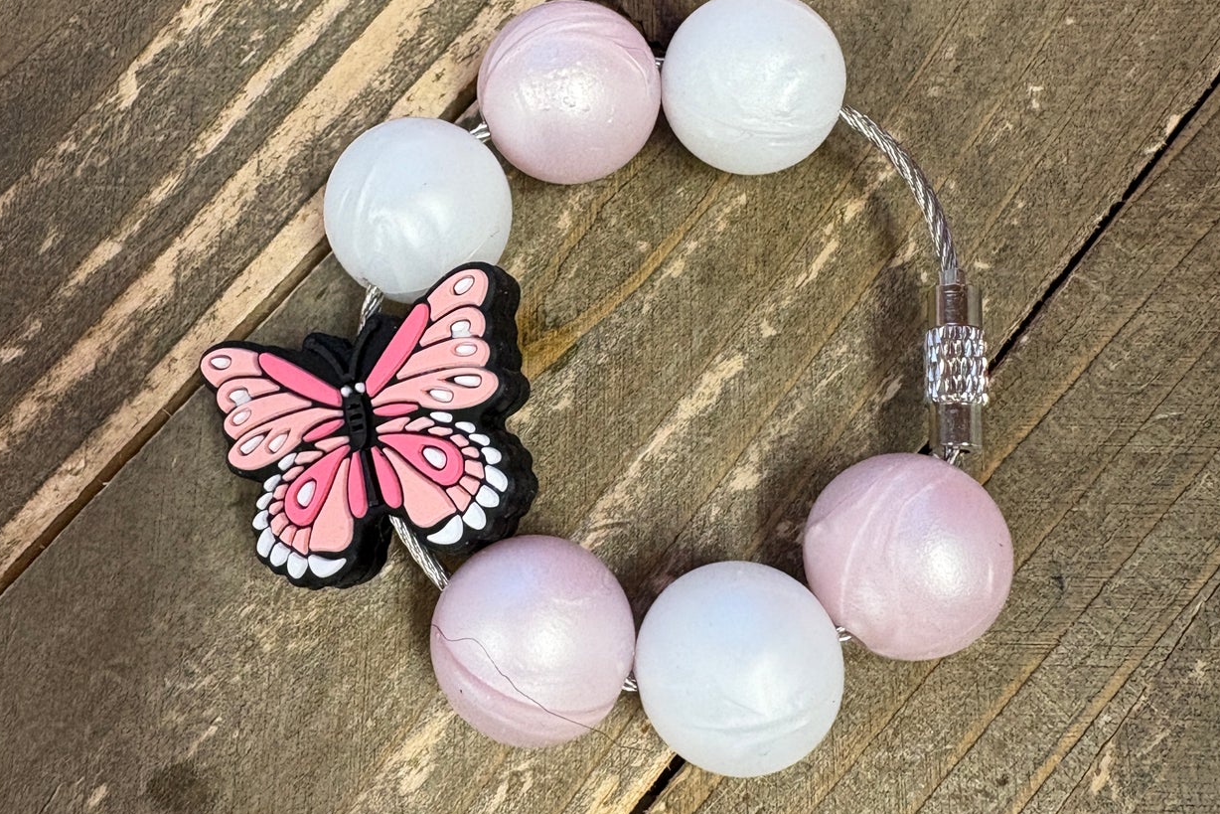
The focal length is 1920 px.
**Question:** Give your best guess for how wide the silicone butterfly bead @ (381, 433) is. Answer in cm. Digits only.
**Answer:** 2.9

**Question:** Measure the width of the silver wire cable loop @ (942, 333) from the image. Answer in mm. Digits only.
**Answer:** 59

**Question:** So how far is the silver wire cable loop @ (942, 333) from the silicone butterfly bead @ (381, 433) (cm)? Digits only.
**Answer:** 5.5

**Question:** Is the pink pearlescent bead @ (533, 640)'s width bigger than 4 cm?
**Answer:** No.

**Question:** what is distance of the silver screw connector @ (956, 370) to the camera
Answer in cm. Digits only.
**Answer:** 18.4

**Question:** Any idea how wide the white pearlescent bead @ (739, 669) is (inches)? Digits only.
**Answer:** 0.8

